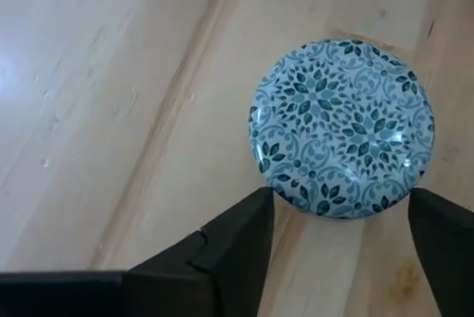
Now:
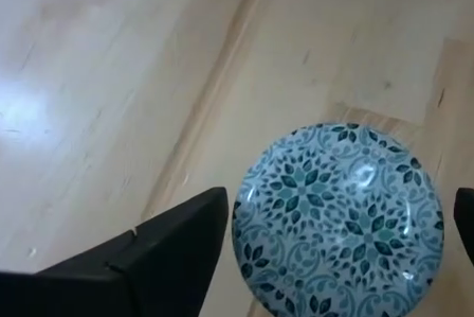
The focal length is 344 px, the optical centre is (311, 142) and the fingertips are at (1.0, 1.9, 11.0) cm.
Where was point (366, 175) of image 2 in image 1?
[370, 84]
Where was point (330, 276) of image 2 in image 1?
[339, 167]
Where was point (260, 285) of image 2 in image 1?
[277, 176]
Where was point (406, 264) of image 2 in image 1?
[403, 158]
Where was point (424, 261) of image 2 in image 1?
[418, 156]
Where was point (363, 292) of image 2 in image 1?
[367, 180]
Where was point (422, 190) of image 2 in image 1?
[418, 98]
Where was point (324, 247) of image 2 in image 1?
[333, 144]
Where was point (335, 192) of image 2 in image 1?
[342, 98]
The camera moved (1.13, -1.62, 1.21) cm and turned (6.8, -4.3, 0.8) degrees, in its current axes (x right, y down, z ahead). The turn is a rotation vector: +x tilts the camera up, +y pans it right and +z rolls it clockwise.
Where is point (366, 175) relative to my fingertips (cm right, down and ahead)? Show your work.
Match in image 1: (370, 84)
Lens distortion: small
Corrected for the turn = (370, 84) rotated by (-6.8, 4.3, -0.8) degrees = (396, 124)
Parallax in y = 124 - 175 = -51 px
Pixels from centre = 124 - 142 = -18 px
Depth = (focal length * move down - pixels from centre * move ahead) / parallax = (344 * (-1.62) - (-18) * 1.21) / (-51) = (-557.28 - (-21.78)) / (-51) = -535.5 / (-51) = 10.5 cm
Right of the camera = (x - centre x) * depth / focal length = (366 - 311) * 10.5 / 344 = 1.7 cm
Down from the camera = (y - centre y) * depth / focal length = (175 - 142) * 10.5 / 344 = 1.0 cm
Offset = (right, down, depth) - fingertips = (1.7, 1.0, 10.5) - (1.0, 1.9, 11.0) = (0.7, -0.9, -0.5) cm
Between the fingers? yes
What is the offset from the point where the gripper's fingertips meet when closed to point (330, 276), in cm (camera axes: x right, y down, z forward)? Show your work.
Match in image 1: (339, 167)
Lens distortion: small
Corrected for the turn = (339, 167) rotated by (-6.8, 4.3, -0.8) degrees = (367, 208)
Parallax in y = 208 - 276 = -68 px
Pixels from centre = 208 - 142 = 66 px
Depth = (focal length * move down - pixels from centre * move ahead) / parallax = (344 * (-1.62) - 66 * 1.21) / (-68) = (-557.28 - 79.86) / (-68) = -637.14 / (-68) = 9.4 cm
Right of the camera = (x - centre x) * depth / focal length = (330 - 311) * 9.4 / 344 = 0.5 cm
Down from the camera = (y - centre y) * depth / focal length = (276 - 142) * 9.4 / 344 = 3.7 cm
Offset = (right, down, depth) - fingertips = (0.5, 3.7, 9.4) - (1.0, 1.9, 11.0) = (-0.5, 1.8, -1.6) cm
Between the fingers? maybe
